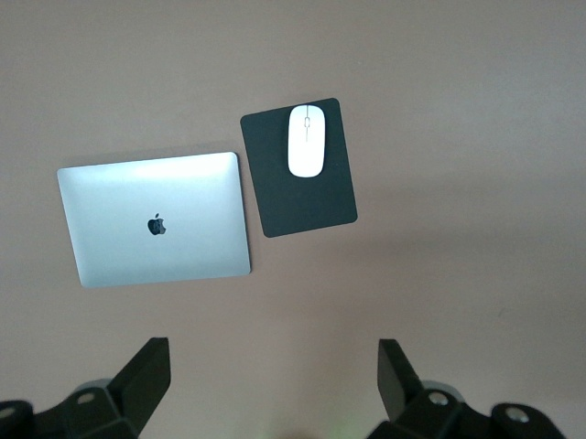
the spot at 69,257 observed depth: 624 millimeters.
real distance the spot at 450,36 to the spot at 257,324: 583 millimeters.
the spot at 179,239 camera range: 611 millimeters.
